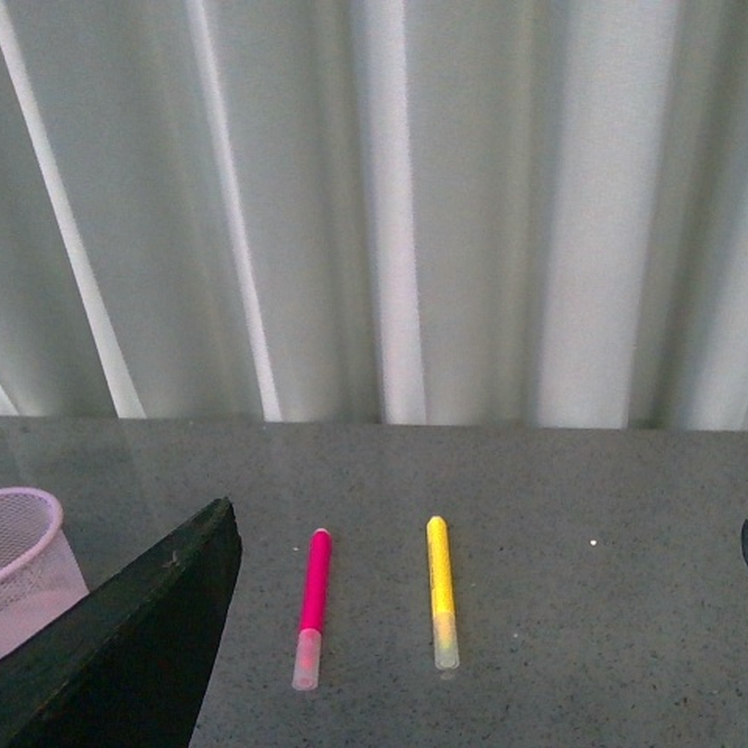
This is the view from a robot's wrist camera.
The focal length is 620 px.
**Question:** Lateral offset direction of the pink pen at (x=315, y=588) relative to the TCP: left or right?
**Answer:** left

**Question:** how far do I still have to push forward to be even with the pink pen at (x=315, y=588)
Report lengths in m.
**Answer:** 0.236 metres

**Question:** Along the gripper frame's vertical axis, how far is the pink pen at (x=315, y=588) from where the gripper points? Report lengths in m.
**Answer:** down by 0.283 metres

